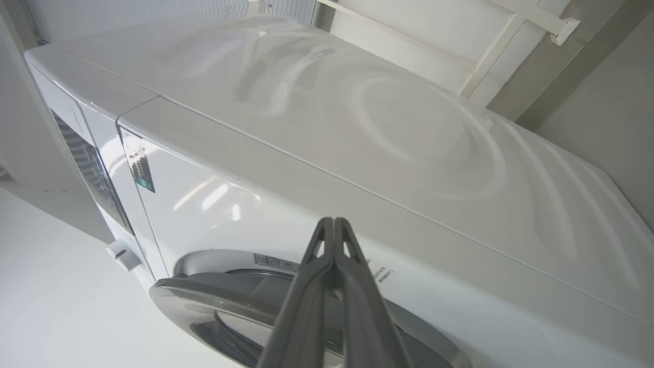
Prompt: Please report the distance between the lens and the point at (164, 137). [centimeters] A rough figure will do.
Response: 19 cm

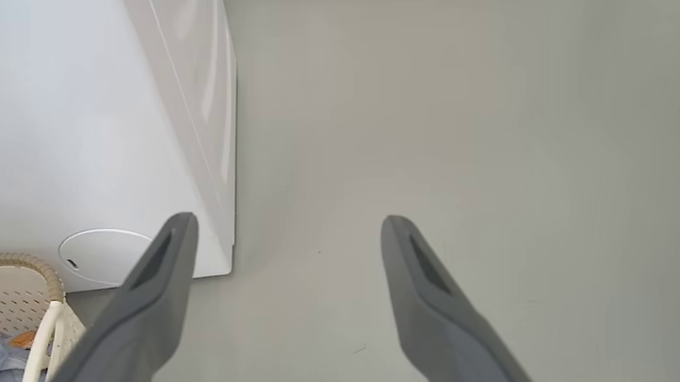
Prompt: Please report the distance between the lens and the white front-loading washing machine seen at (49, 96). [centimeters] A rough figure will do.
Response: 28 cm

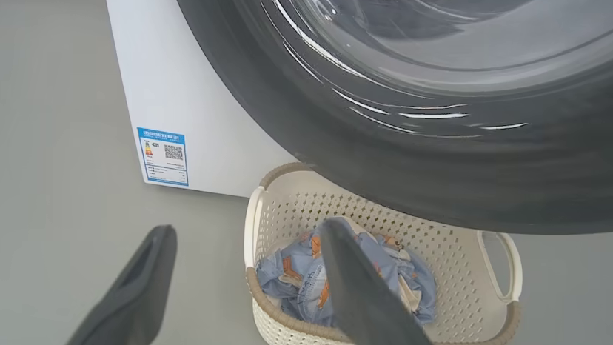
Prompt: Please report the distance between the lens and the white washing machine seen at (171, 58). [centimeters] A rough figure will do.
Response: 39 cm

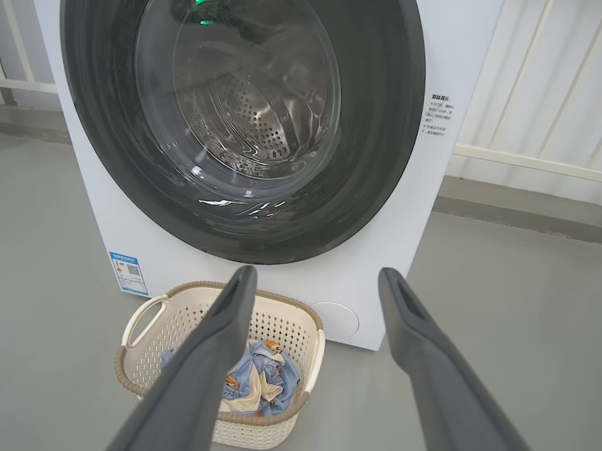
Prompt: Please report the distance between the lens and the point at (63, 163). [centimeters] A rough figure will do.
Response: 125 cm

